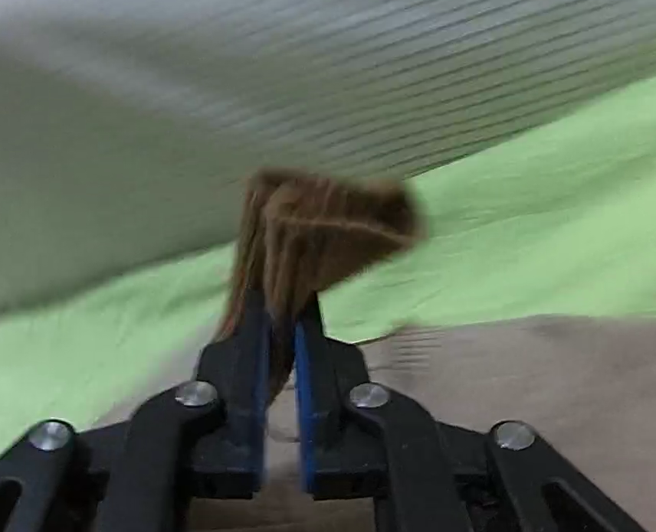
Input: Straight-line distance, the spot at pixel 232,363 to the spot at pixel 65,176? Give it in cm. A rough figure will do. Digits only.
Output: 40
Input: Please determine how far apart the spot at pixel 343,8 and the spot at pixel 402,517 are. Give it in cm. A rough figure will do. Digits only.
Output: 31
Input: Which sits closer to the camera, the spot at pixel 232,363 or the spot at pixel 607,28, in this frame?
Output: spot at pixel 232,363
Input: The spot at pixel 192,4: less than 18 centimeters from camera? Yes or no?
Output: No
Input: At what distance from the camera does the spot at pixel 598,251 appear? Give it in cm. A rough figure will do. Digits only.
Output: 27
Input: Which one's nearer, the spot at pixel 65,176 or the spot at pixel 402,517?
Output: spot at pixel 402,517
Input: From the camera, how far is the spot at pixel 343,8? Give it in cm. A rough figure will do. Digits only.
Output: 29
